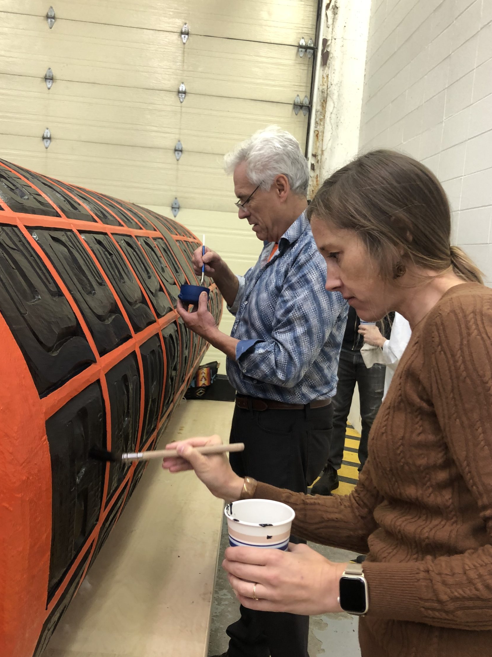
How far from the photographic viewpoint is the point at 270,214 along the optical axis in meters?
1.64

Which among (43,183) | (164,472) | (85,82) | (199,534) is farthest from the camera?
(85,82)

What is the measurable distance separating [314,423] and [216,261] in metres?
0.74

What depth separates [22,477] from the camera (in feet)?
2.20

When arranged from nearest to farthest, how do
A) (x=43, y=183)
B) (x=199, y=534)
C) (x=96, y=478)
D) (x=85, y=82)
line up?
(x=96, y=478) → (x=43, y=183) → (x=199, y=534) → (x=85, y=82)

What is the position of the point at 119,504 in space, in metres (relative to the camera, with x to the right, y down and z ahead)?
(-0.32, 0.44, 1.32)

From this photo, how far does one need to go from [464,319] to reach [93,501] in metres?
0.73

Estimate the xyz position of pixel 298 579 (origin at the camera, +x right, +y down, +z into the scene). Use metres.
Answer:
(0.07, 0.34, 0.72)

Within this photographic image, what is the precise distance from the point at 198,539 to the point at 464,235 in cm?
204

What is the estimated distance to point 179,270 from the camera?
7.45ft

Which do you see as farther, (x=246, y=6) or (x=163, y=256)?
(x=246, y=6)

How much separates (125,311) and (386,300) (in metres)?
0.68

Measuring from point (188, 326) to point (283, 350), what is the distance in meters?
0.38

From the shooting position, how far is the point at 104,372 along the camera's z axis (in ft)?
3.41

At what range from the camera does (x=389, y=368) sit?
3.13 m

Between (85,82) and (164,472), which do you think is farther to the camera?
(85,82)

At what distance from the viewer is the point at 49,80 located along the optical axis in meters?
4.70

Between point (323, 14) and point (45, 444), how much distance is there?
5037mm

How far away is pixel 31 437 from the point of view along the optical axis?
70cm

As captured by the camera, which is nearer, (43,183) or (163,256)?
(43,183)

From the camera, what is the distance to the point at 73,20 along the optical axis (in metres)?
4.66

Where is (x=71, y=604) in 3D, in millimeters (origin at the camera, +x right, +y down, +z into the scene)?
(-428, 674, 1281)

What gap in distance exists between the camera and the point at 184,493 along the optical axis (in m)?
1.96
